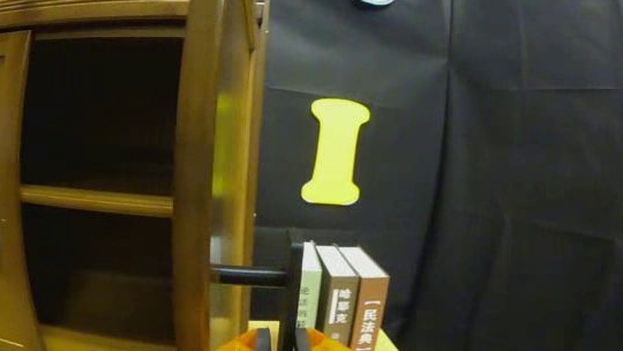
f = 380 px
Looking at this photo, would you say the spot at pixel (398, 19) is nearer to the camera than the spot at pixel (100, 113)? True or false? False.
Please report the distance between the lens and the spot at pixel (276, 166). No need to be exact. Reply in plain English. Estimated at 100cm.
Compute the depth of the spot at pixel (280, 88) in camera coordinates. No need to be exact. Reply in plain English. Its depth is about 96cm.
